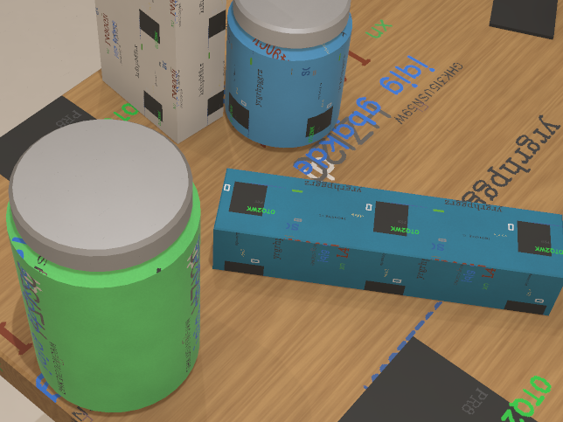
distance from the box at (x=389, y=242) to the spot at pixel (x=52, y=178) is roughly 200 millimetres
Compared with the jar at (x=108, y=262), the box at (x=389, y=242) is farther from the lens by 134 millimetres.
The tile at (x=524, y=14) and the spot at pixel (x=203, y=366) sit about 384 millimetres from each other.
Of the spot at pixel (x=203, y=366) and the tile at (x=524, y=14), the lower depth value goes to the spot at pixel (x=203, y=366).
